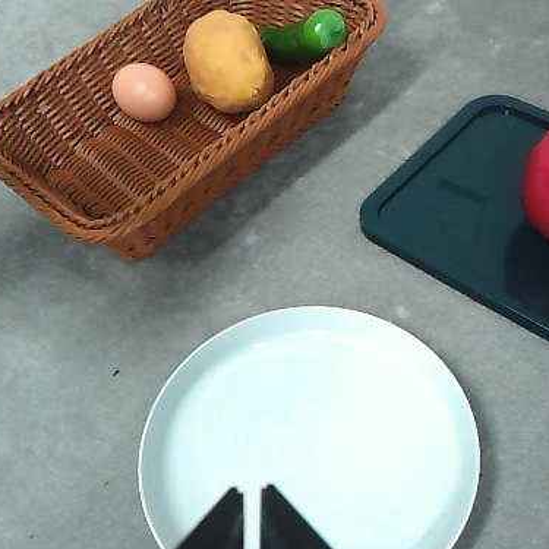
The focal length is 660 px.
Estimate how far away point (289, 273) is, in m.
0.45
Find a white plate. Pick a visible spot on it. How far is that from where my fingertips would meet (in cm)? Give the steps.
Where the fingertips would meet: pixel (253, 508), depth ≈ 12.3 cm
White plate: pixel (322, 403), depth ≈ 38.9 cm
Ahead = object depth - fingertip depth = 38.9 - 12.3 = 26.6 cm
Right of the fingertips ≈ 4.3 cm
Down from the fingertips ≈ 0.2 cm
Straight-line distance = sqrt(ahead^2 + right^2 + down^2) = sqrt(26.6^2 + 4.3^2 + 0.2^2) = 26.9 cm
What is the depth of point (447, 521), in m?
0.33
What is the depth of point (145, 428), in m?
0.38
